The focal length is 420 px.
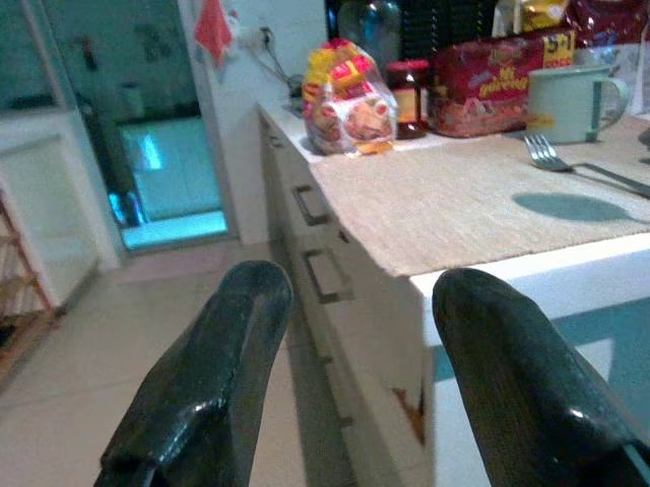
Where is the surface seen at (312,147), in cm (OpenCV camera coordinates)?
(-2.6, -14.4, 61.6)

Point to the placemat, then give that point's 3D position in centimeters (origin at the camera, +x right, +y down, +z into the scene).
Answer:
(476, 199), at (12.1, -3.7, 34.0)

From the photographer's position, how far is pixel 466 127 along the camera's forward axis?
0.56m

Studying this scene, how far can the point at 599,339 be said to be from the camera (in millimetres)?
265

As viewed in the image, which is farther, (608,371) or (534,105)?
(534,105)

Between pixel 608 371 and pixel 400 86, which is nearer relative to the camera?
pixel 608 371

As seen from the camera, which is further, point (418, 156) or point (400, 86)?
point (400, 86)

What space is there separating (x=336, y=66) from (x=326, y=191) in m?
0.19

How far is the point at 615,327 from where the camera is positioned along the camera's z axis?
0.26 m

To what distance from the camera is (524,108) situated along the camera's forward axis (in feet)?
1.83

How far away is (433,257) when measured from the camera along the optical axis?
0.833 ft

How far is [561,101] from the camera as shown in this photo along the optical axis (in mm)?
452

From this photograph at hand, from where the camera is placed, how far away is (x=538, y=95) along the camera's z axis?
466 millimetres

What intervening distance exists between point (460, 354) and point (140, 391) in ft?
0.21

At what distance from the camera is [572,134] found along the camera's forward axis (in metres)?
0.46

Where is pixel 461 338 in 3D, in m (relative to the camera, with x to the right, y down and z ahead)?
(0.029, 0.021, 0.092)

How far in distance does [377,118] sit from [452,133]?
0.12 metres

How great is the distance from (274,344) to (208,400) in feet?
0.12
